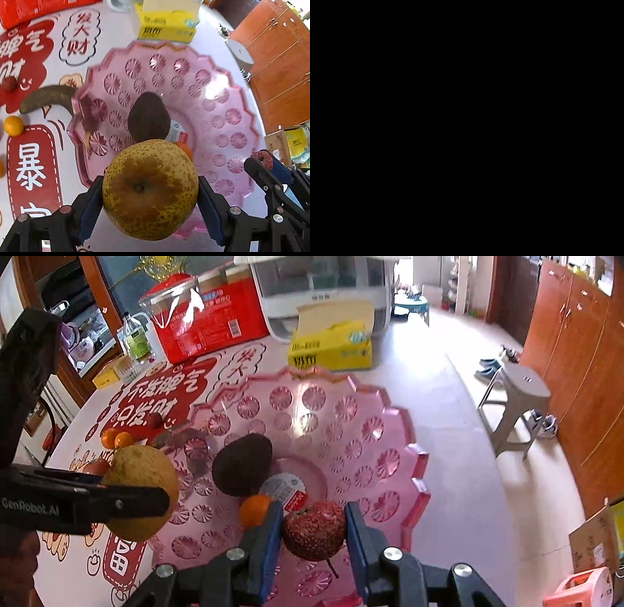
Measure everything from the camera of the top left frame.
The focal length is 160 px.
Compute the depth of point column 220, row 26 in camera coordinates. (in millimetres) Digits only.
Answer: 1832
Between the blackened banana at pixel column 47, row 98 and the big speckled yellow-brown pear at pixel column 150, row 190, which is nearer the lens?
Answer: big speckled yellow-brown pear
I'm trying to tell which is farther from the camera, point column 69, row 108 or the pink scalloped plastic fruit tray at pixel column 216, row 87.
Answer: pink scalloped plastic fruit tray at pixel column 216, row 87
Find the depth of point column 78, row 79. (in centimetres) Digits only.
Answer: 23.9
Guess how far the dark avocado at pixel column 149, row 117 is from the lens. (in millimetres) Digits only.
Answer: 193
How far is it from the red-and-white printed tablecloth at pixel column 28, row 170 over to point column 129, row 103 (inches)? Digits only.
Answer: 7.2
